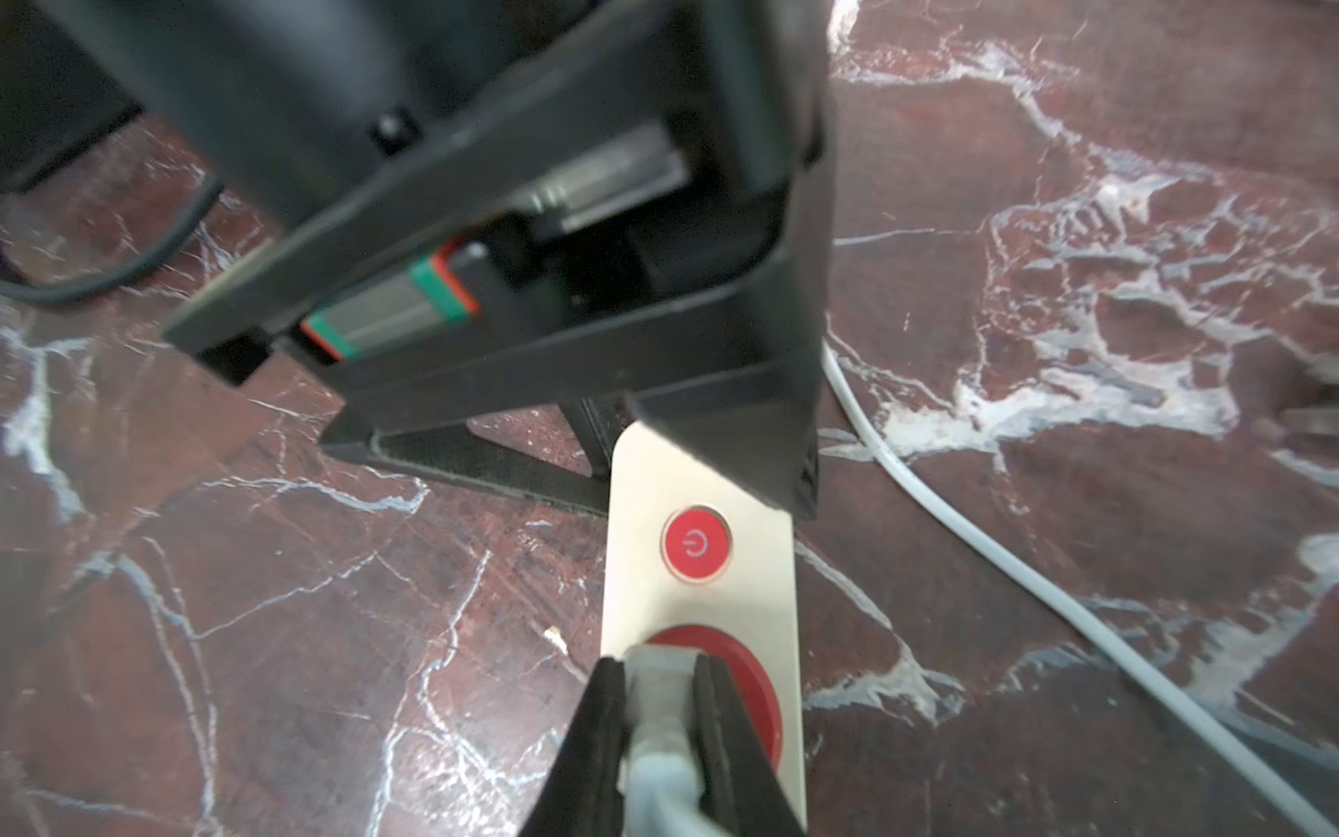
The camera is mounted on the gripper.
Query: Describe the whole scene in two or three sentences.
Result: A gripper with dark fingers holds a white plug on a cable over a pale, flat device with a red power button and a larger red circle. Bulky black hardware fills the upper part of the view. A white cable and a dark cable are also visible on the reddish-brown, white-veined surface.
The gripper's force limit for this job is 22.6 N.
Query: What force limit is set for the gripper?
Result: 22.6 N
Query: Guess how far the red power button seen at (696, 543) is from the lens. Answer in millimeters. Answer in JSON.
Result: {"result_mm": 115}
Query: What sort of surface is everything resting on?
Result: Reddish-brown marble-look surface with white veins
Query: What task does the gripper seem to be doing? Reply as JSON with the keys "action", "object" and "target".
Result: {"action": "plug in or unplug", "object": "white plug", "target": "pale power strip with a red button"}
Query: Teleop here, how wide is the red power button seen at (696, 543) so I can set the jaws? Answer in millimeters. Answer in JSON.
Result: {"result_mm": 17}
